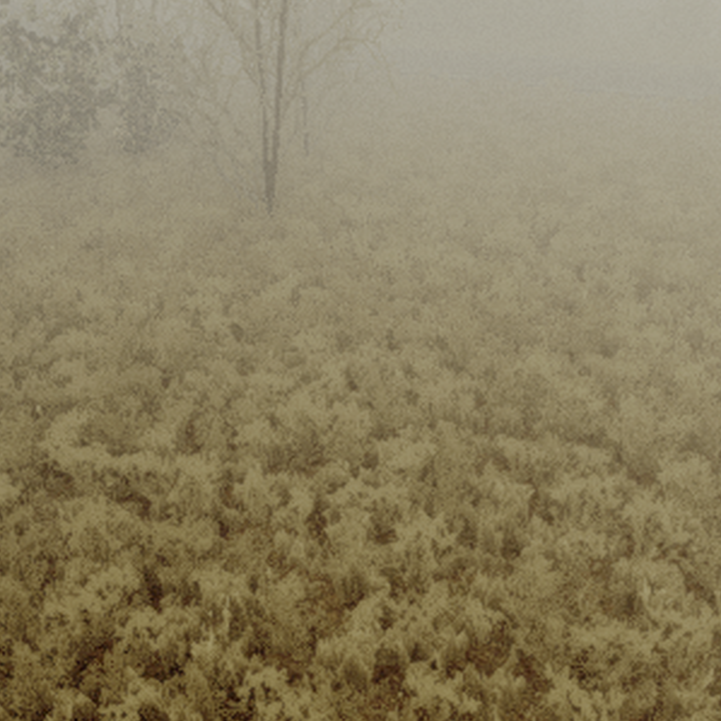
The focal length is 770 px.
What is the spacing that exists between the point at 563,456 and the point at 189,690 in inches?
172

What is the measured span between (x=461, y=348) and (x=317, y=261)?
422 cm

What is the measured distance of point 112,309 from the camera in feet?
38.7

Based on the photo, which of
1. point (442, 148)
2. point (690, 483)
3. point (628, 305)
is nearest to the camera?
point (690, 483)

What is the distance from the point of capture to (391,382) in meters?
9.54

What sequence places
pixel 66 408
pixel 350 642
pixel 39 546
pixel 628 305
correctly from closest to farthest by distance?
1. pixel 350 642
2. pixel 39 546
3. pixel 66 408
4. pixel 628 305

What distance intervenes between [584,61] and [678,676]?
111 feet

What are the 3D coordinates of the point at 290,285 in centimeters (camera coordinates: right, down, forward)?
(-109, -108, 1208)

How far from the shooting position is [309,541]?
6.91m

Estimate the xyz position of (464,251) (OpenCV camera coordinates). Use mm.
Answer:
(1693, -1711, 13243)

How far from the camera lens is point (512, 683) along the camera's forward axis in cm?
528

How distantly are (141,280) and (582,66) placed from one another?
2688 centimetres

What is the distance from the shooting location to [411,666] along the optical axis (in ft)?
18.1

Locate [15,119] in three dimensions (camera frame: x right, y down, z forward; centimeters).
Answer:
(-795, -541, 1831)

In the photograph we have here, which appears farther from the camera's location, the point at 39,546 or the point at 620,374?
the point at 620,374

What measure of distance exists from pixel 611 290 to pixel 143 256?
306 inches

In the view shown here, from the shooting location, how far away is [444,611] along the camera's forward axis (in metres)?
6.05

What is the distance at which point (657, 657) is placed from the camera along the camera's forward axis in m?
5.48

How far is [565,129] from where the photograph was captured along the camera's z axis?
854 inches

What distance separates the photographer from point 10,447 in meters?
7.91

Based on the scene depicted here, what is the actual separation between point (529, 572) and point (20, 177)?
18.3 metres

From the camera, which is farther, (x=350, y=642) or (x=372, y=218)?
(x=372, y=218)

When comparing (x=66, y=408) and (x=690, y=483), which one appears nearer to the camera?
(x=690, y=483)
